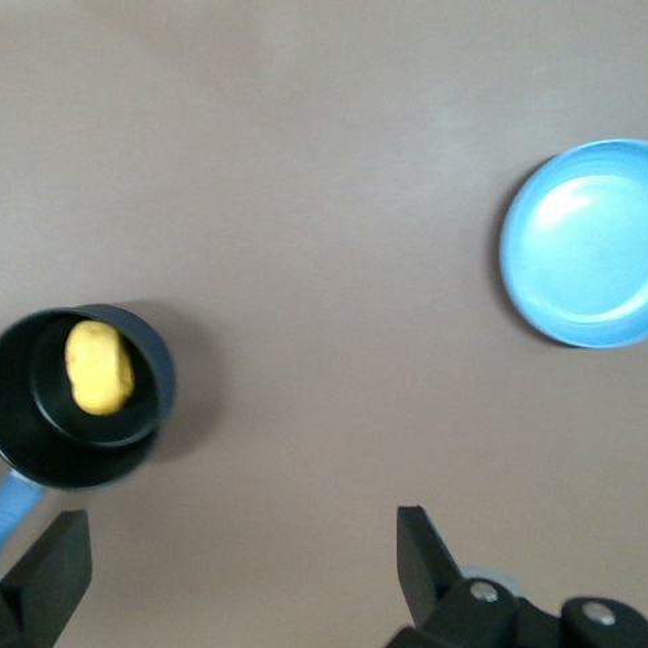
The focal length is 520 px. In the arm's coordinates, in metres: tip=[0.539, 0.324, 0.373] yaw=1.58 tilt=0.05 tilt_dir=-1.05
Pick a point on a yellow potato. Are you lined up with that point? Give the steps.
Yellow potato: pixel (100, 370)
Spot straight below the gripper: (281, 332)
Error right in the image ~ -0.170 m
Error up in the image ~ -0.027 m
Image right, in the arm's axes = (cos(yaw), sin(yaw)) = (cos(1.58), sin(1.58)) = (-0.009, 1.000)
Image up, in the arm's axes = (-sin(yaw), cos(yaw)) = (-1.000, -0.009)
Move = error right * image right + error up * image up = -0.170 * (-0.009, 1.000) + (-0.027) * (-1.000, -0.009) = (0.029, -0.170) m
Goal = tip + move = (0.539, 0.324) + (0.029, -0.170) = (0.568, 0.154) m
Distance to move = sqrt(0.029**2 + (-0.170)**2) = 0.172 m
Lined up (within 0.02 m)? 0.172 >= 0.02, so no
